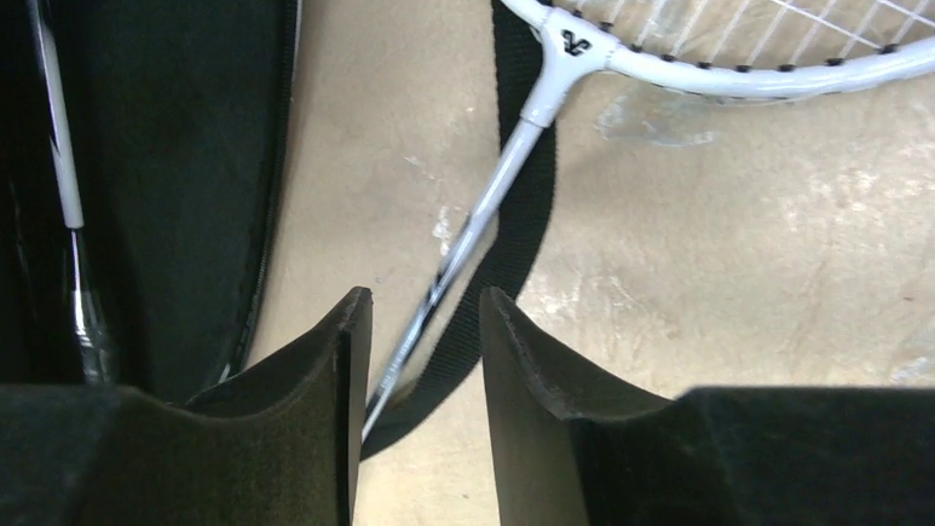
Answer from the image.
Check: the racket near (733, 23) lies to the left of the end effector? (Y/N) N
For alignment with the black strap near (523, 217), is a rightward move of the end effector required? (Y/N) Y
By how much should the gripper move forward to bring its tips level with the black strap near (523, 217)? roughly 38 millimeters
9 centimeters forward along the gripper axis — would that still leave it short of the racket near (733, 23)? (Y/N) N
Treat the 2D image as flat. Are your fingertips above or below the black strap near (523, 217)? below
